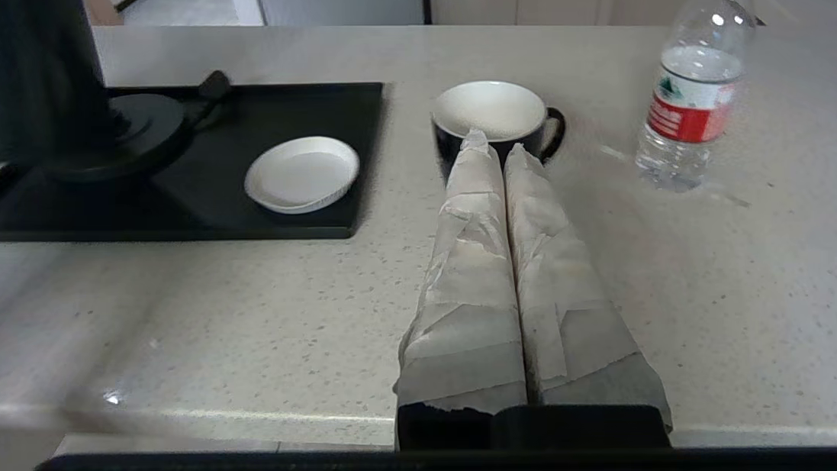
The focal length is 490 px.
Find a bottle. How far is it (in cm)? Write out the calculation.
Position in the image: (703, 56)
Edges: (662, 51), (742, 73)
Size in pixels = √((742 − 662)² + (73 − 51)²) = 83 px
Physical size ≈ 6.2 cm
Distance from the camera = focal length × physical size ÷ size in pixels = 490 × 6.2 ÷ 83 = 36.6 cm
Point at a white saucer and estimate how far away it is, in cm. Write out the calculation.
Position in the image: (302, 175)
Edges: (245, 189), (359, 161)
Size in pixels = √((359 − 245)² + (189 − 161)²) = 117 px
Physical size ≈ 10.5 cm
Distance from the camera = focal length × physical size ÷ size in pixels = 490 × 10.5 ÷ 117 = 44.0 cm
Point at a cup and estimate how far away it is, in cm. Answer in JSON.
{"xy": [492, 106], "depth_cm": 44.7}
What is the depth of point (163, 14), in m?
2.61
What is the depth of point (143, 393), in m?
0.32
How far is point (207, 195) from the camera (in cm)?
45.3
